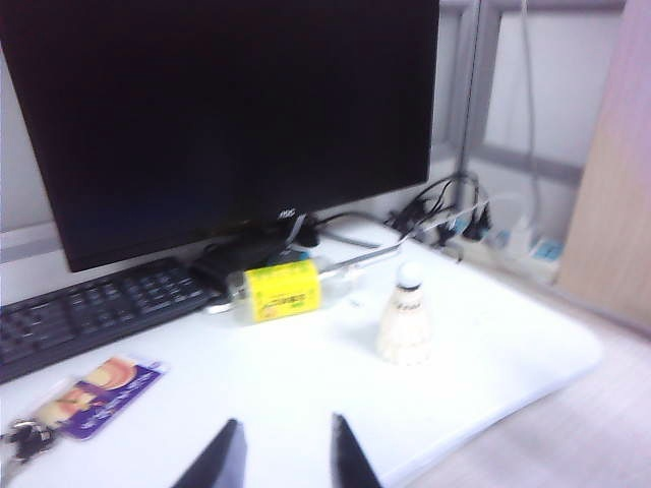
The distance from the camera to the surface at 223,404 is 45.2cm.
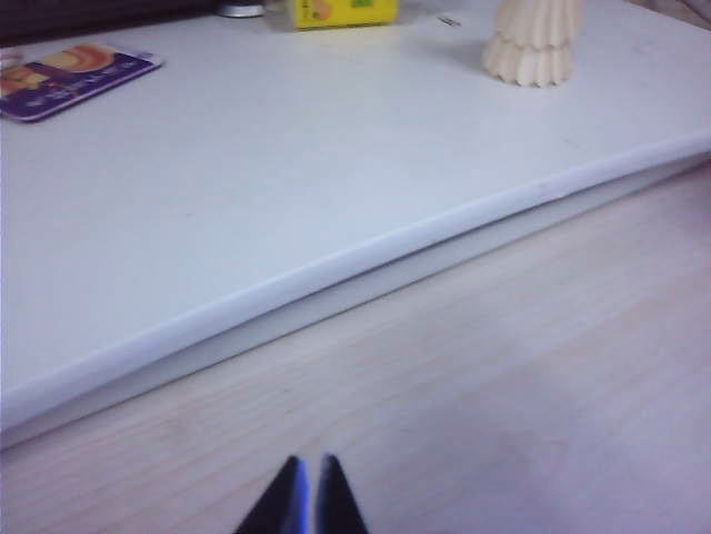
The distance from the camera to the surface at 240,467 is 20.8cm.
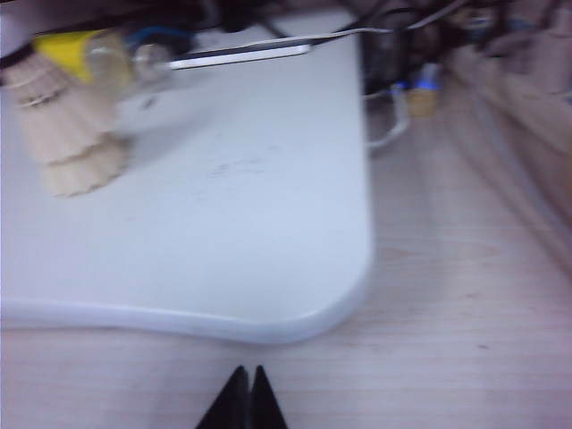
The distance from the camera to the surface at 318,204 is 23.5cm.
